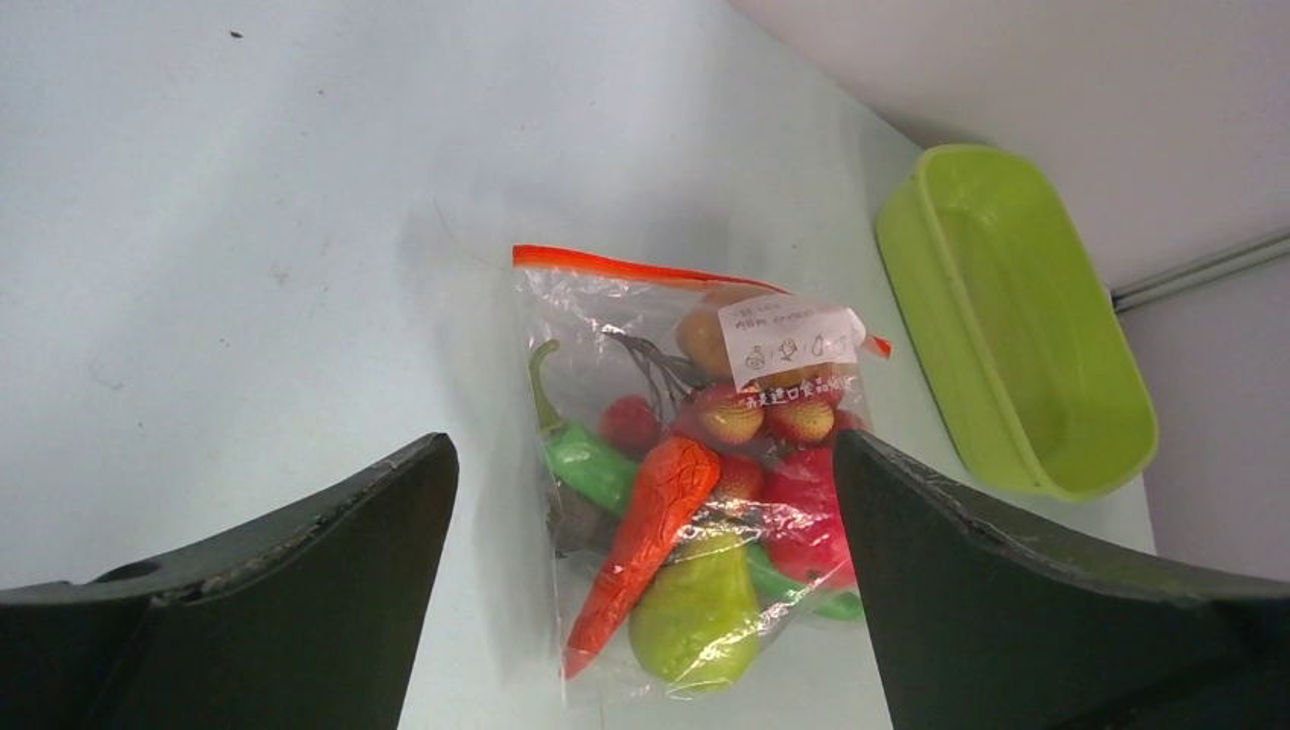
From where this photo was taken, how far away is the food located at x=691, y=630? Approximately 0.335 m.
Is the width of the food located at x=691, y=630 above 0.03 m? Yes.
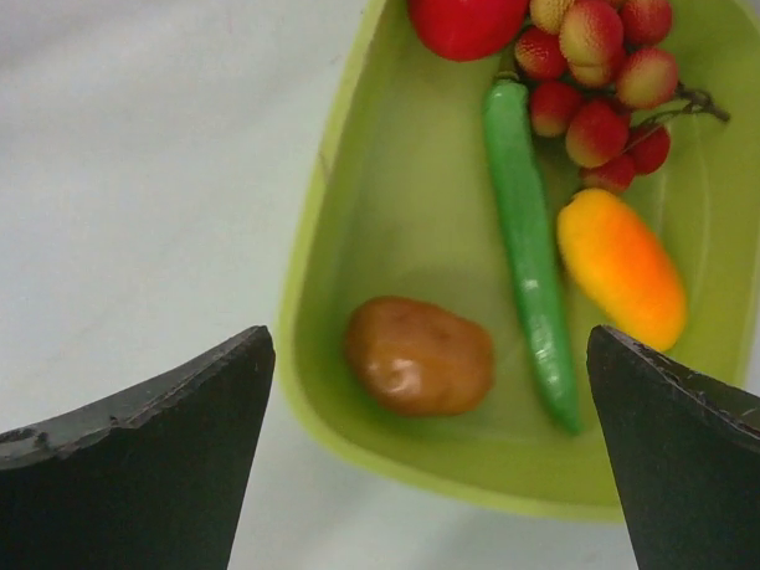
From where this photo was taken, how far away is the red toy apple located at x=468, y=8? Approximately 0.312 m.
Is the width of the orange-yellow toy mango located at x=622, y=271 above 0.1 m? No.
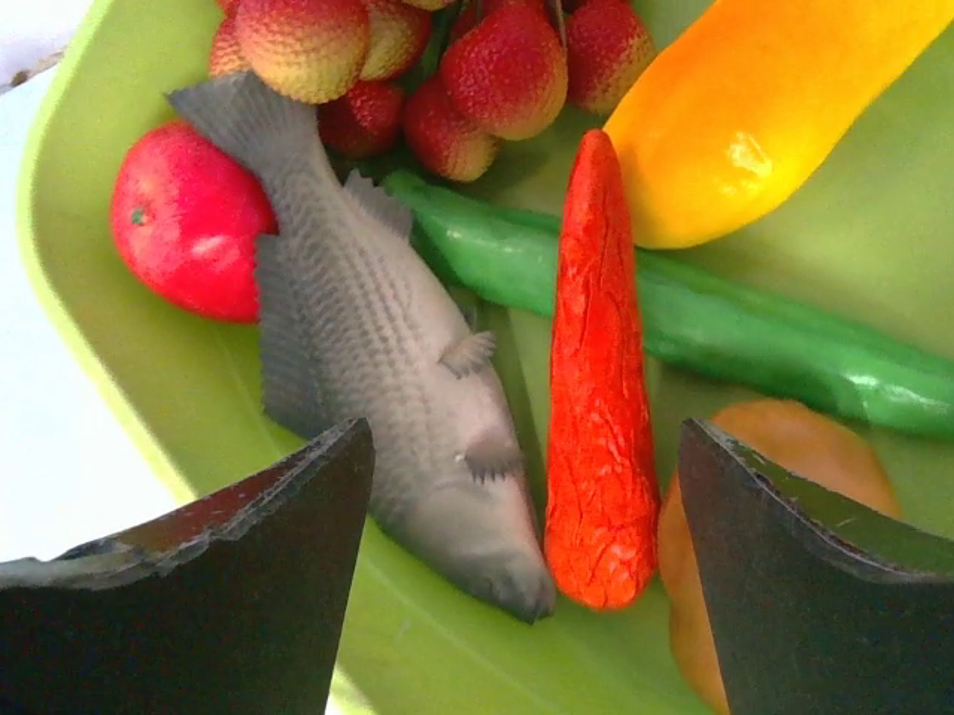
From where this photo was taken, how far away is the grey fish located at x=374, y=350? Approximately 0.209 m.
